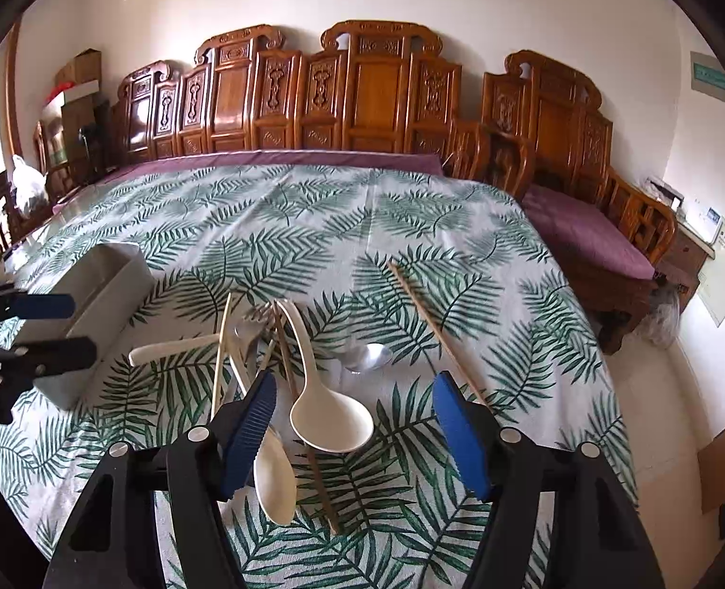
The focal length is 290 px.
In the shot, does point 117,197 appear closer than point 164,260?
No

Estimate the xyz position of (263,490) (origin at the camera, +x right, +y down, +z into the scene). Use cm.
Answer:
(-5.8, 11.6, 13.8)

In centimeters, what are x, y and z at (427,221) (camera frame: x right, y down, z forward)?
(10.2, -11.4, 44.4)

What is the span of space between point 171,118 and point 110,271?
146.5 cm

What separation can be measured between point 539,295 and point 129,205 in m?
0.814

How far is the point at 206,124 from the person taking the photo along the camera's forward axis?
45.86 inches

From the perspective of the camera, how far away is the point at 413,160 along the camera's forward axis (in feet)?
3.479

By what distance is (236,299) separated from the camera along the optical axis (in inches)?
11.47

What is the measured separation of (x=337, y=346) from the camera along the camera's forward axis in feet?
0.835

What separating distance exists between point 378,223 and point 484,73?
1.109 m

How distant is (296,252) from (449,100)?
43.54 inches

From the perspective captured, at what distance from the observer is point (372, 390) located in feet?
0.736

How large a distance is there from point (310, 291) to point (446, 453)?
20.6 centimetres

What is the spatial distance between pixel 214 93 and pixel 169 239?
4.114ft

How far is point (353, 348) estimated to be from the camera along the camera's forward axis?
0.251 metres

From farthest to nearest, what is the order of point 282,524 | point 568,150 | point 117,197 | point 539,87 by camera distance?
1. point 568,150
2. point 539,87
3. point 117,197
4. point 282,524

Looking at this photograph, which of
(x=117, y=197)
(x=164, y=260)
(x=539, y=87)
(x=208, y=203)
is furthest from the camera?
(x=539, y=87)

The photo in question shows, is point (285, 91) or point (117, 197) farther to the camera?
point (285, 91)

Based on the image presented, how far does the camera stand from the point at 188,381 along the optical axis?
21.2cm

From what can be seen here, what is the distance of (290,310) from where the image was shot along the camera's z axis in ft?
0.901

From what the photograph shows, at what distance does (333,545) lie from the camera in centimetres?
13.2

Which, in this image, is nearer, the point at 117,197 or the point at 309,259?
the point at 309,259

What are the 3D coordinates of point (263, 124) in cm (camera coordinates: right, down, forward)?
(-45.6, -79.9, 115.3)
